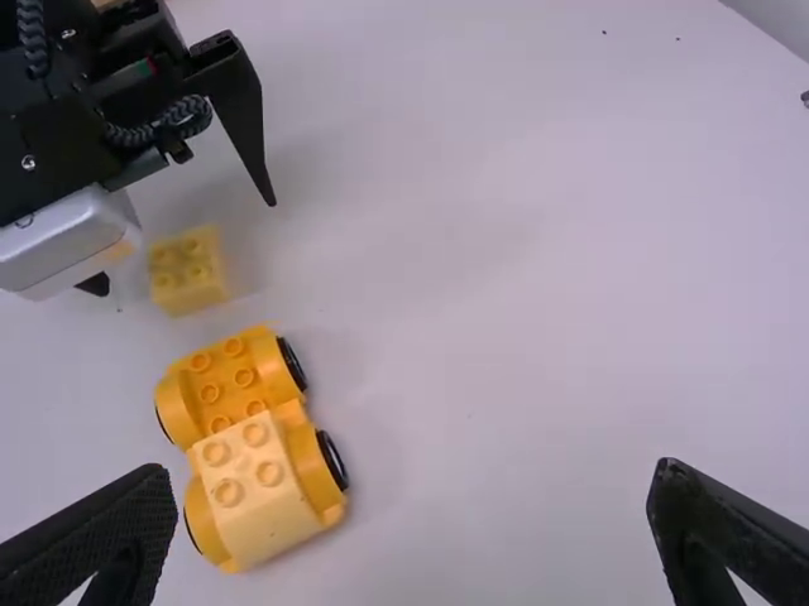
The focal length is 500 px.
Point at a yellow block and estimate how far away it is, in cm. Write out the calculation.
Location: (191, 270)
Opposite edges: (177, 235), (196, 309)
Size in pixels = √((196 - 177)² + (309 - 235)²) = 76 px
Actual size ≈ 4.0 cm
Depth = focal length · actual size / size in pixels = 500 · 4.0 / 76 = 26.3 cm
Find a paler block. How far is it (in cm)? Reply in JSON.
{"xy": [254, 485], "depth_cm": 17.8}
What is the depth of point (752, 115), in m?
0.30
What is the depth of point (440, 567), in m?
0.20
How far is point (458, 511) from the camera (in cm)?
20.9
